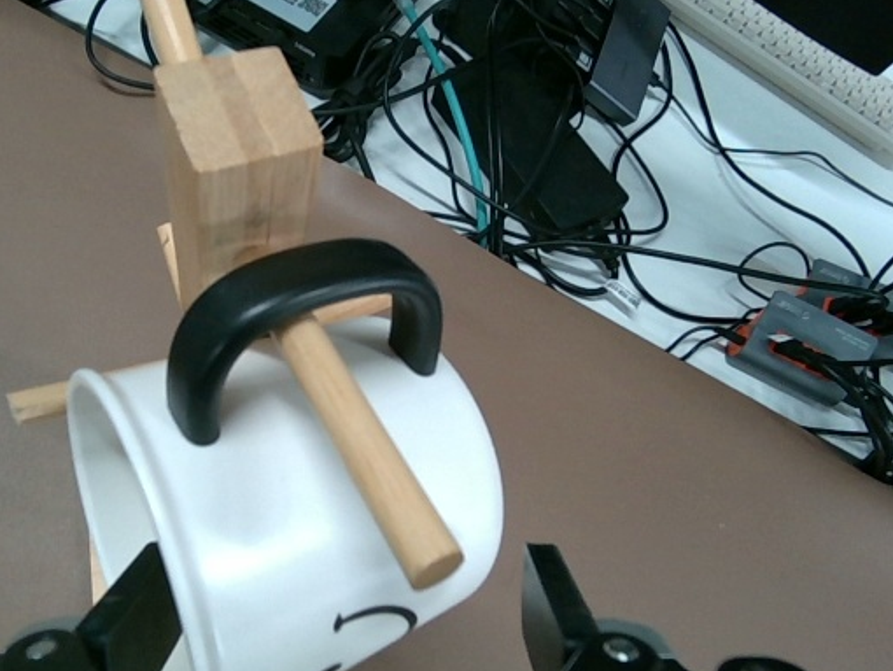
**Question:** For someone looking through this camera's viewfinder, is the wooden peg rack at (239, 153) on their right or left?
**Answer:** left

**Question:** With pixel columns counted from the left edge, is the wooden peg rack at (239, 153)'s column minus the centre column positive or negative?
**Answer:** negative

